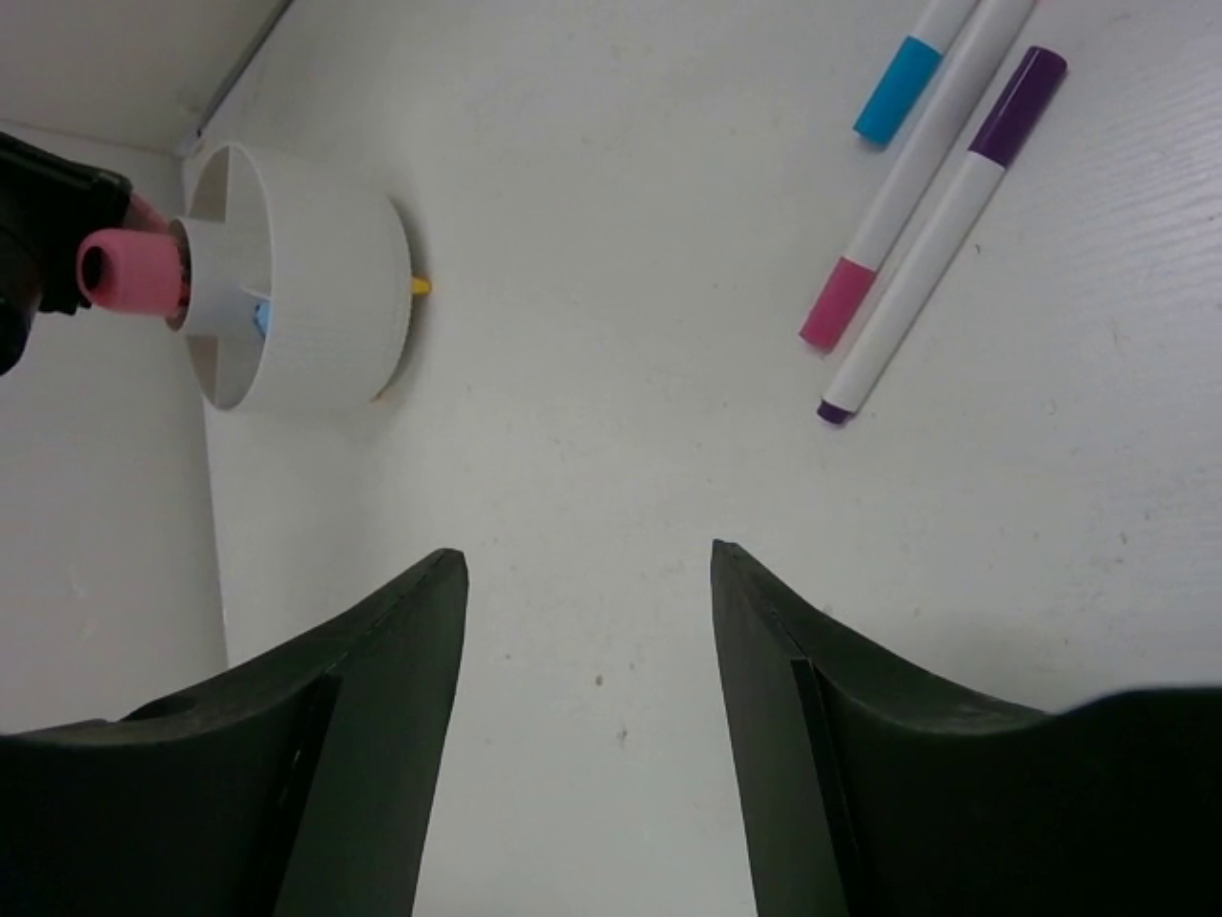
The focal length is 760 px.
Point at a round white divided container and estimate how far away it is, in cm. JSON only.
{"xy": [291, 237], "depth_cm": 39.3}
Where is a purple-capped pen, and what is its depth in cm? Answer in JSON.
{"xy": [1041, 71], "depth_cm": 20.9}
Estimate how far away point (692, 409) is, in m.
0.310
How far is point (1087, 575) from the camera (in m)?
0.212
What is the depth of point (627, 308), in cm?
33.3
